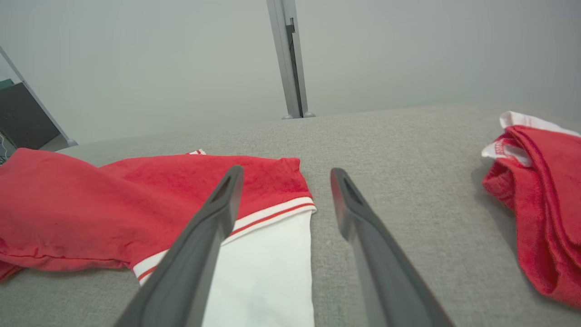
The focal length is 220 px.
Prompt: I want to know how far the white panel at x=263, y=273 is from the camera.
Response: Roughly 0.162 metres from the viewpoint.

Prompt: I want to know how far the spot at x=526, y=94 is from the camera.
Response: Roughly 0.538 metres from the viewpoint.

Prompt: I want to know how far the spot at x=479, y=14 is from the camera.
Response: Roughly 0.472 metres from the viewpoint.

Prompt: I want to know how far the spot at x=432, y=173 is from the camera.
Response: Roughly 0.218 metres from the viewpoint.

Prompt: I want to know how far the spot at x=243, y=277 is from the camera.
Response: Roughly 0.162 metres from the viewpoint.

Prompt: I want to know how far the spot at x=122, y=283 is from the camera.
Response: Roughly 0.178 metres from the viewpoint.

